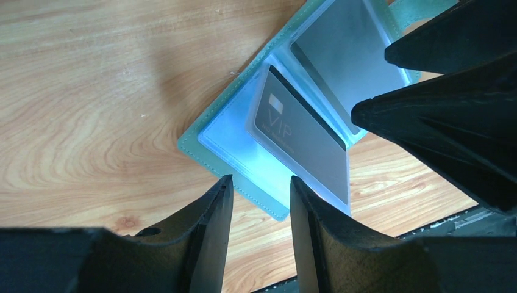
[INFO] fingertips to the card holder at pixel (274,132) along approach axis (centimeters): 1
